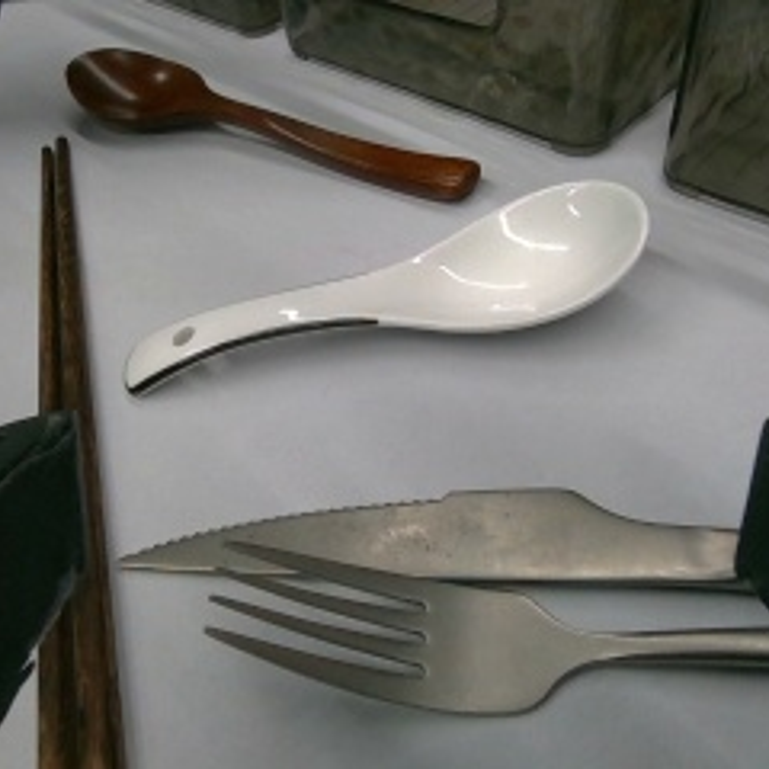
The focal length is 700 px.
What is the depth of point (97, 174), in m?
0.258
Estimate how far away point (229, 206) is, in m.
0.229
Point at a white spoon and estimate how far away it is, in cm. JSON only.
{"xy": [539, 257], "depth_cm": 17.2}
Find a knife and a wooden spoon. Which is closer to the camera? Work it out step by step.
Knife: at (520, 536), depth ≈ 13.7 cm
Wooden spoon: at (132, 88), depth ≈ 26.1 cm
Comparison: 13.7 < 26.1
Closer: knife
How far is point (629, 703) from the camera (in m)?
0.116
